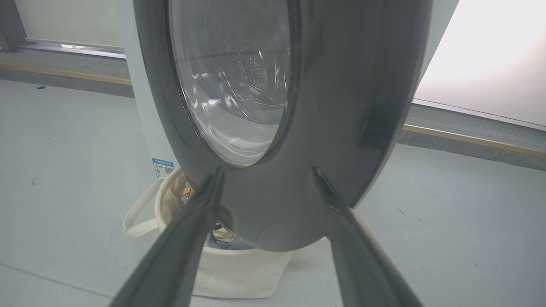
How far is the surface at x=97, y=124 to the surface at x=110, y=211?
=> 603 mm.
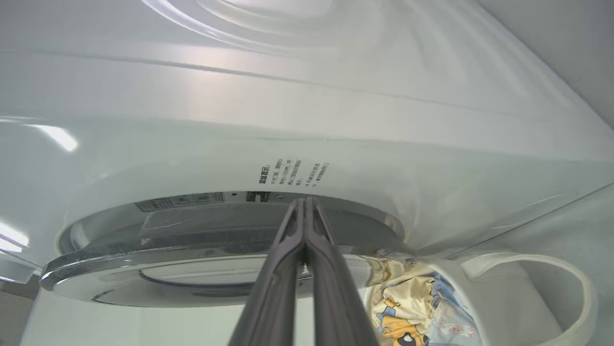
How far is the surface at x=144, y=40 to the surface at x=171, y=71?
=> 39 mm.
